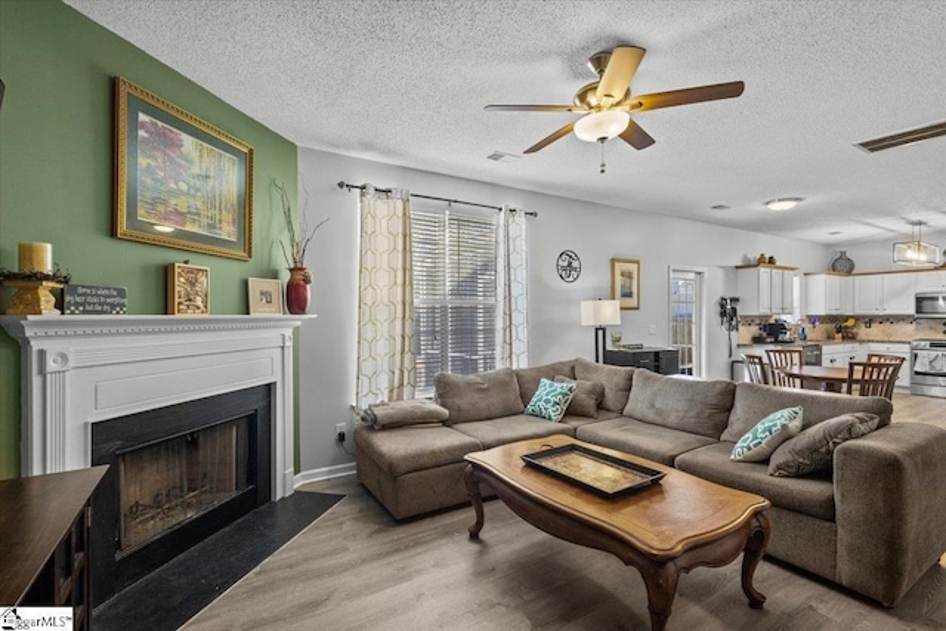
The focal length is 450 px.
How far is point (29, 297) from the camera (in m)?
1.812
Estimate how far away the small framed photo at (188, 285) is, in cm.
265.2
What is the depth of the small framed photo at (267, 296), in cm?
329.9
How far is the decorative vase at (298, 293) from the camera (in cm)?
343.4
